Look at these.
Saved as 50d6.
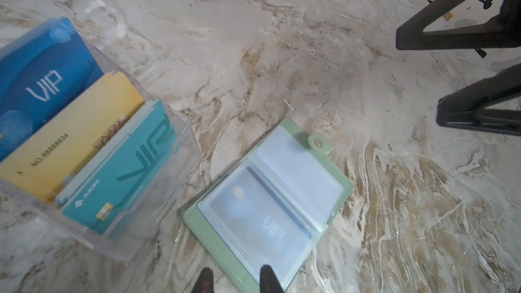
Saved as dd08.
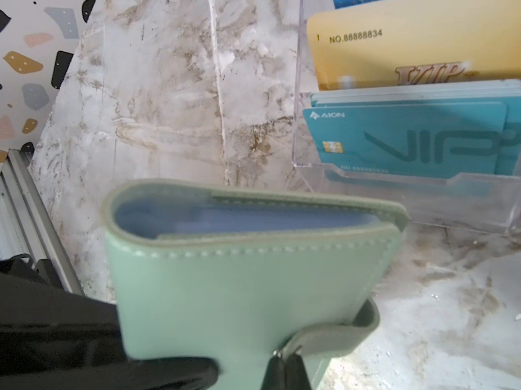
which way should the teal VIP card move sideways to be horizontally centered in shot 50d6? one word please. Right.
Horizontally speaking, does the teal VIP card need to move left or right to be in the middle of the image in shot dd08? Left.
